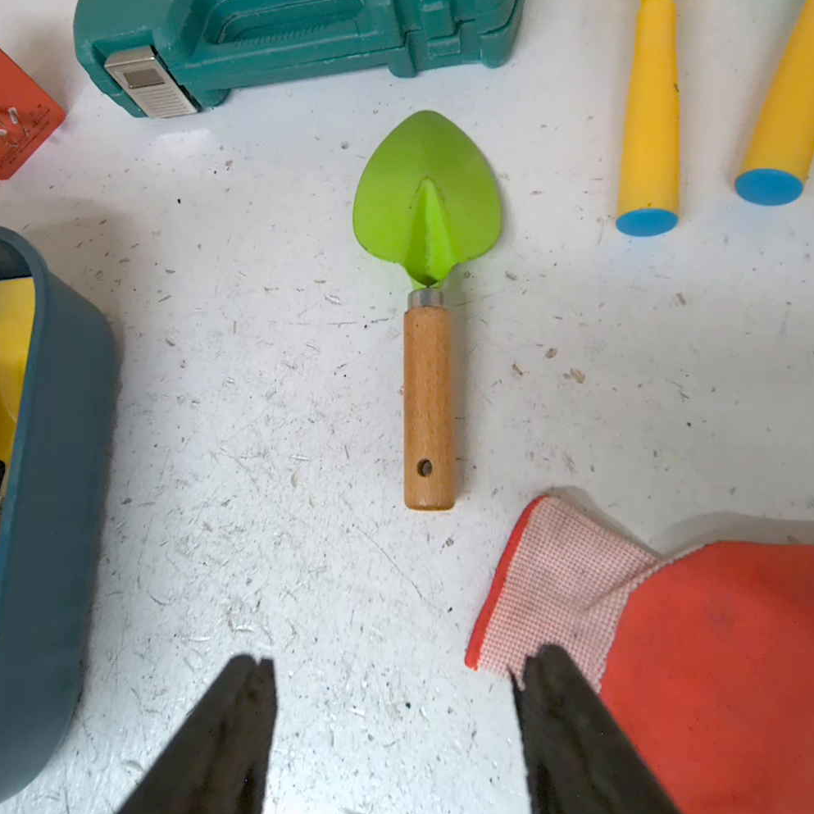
1. Distance from the end of the fingers to the wooden handle at 429,327, please.
[A] 15.5 cm [B] 79.0 cm [C] 45.9 cm [D] 26.7 cm
A
2. Would a 3 cm advance of the TCP along its approach vector fall short of the red glove?
[A] No [B] Yes
B
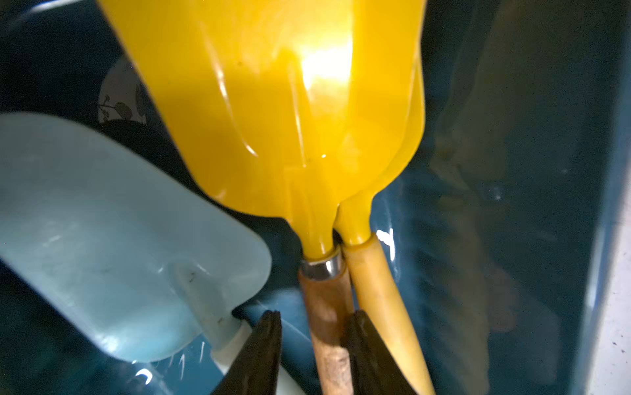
3. Distance from the end of the fingers to the shovel at 145,265, please.
[A] 6.9 cm [B] 10.9 cm
A
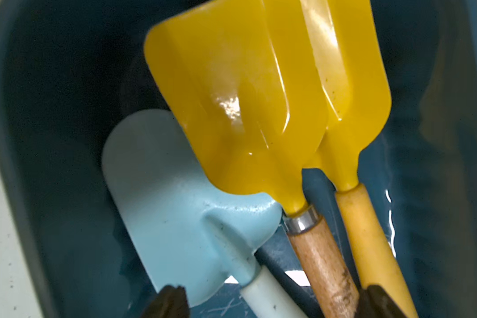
4. Distance from the end of the fingers to the scoop at 227,54, please.
[A] 8.6 cm [B] 13.3 cm [C] 20.7 cm [D] 5.5 cm
A
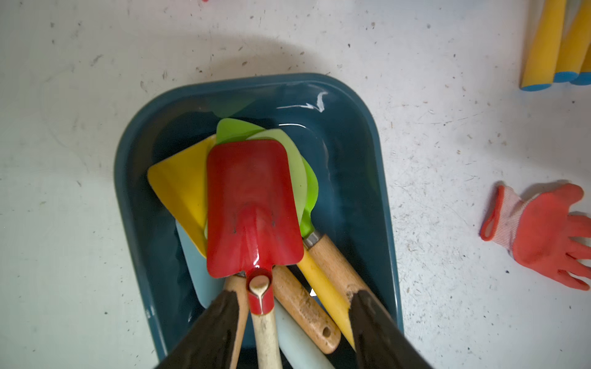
5. Distance from the end of the fingers to the red shovel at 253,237, please.
[A] 10.2 cm [B] 5.9 cm [C] 17.7 cm [D] 3.4 cm
B
